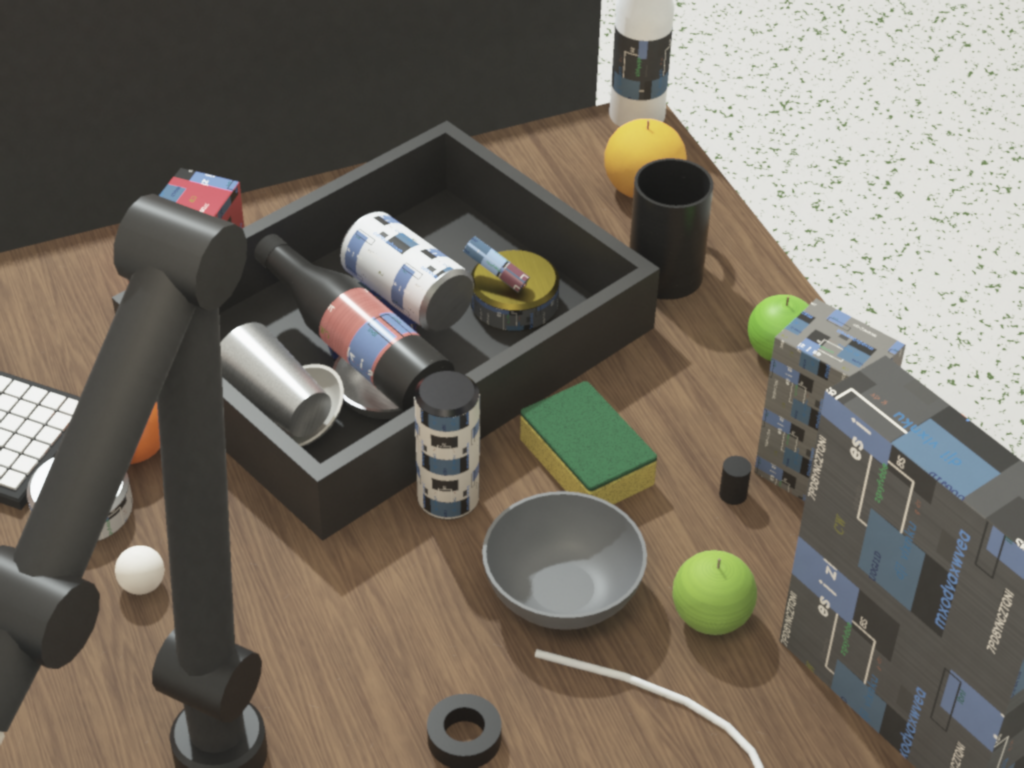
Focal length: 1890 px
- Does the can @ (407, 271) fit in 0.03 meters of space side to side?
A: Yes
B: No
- B: No
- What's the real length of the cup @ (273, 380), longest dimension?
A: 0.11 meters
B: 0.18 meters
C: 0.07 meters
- A: 0.11 meters
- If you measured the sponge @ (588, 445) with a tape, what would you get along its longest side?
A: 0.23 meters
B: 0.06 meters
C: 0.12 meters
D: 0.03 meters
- C: 0.12 meters
